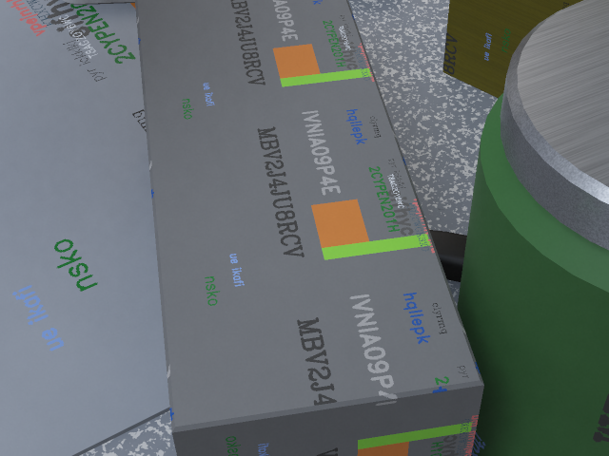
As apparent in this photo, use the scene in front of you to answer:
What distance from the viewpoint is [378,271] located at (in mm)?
234

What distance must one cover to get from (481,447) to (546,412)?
37mm

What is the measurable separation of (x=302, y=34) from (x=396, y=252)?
93 mm

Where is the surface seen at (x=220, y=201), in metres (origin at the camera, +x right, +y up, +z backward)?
(-0.021, 0.007, -0.251)

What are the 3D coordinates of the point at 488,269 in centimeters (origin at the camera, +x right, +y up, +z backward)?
(4.1, -0.9, -22.4)

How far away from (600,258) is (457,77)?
21.4cm

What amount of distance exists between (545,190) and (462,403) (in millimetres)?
51

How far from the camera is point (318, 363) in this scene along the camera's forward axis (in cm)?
21.6

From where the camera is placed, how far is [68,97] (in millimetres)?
393

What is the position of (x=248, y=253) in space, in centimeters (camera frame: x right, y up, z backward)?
(-1.3, -0.6, -23.9)

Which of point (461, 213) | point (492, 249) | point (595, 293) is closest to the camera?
point (595, 293)

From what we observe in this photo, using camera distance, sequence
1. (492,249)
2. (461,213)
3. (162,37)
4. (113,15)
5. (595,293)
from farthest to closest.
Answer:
1. (113,15)
2. (461,213)
3. (162,37)
4. (492,249)
5. (595,293)

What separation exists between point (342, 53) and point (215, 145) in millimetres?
53

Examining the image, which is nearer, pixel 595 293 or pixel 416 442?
pixel 595 293

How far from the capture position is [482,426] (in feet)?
0.84

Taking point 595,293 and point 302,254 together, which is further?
point 302,254

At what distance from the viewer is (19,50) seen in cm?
41.6

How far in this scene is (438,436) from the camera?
22.4 cm

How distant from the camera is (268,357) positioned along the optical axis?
217 millimetres

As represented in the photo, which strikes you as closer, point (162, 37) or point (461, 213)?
point (162, 37)

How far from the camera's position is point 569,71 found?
0.685 ft

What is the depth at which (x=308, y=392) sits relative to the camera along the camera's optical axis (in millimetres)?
210

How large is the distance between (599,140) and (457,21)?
0.645 feet
